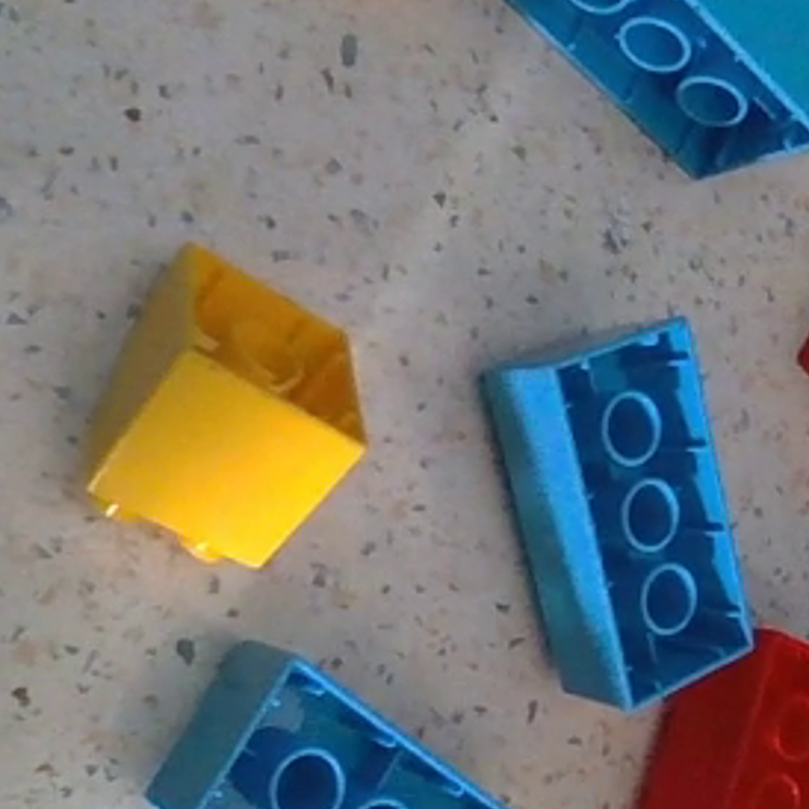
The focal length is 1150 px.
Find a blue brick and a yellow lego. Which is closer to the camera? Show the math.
Blue brick: at (293, 777), depth ≈ 18.4 cm
Yellow lego: at (225, 423), depth ≈ 16.2 cm
Depths: 16.2 < 18.4
Closer: yellow lego
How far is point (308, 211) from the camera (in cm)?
19.4
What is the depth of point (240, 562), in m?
0.194
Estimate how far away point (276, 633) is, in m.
0.199
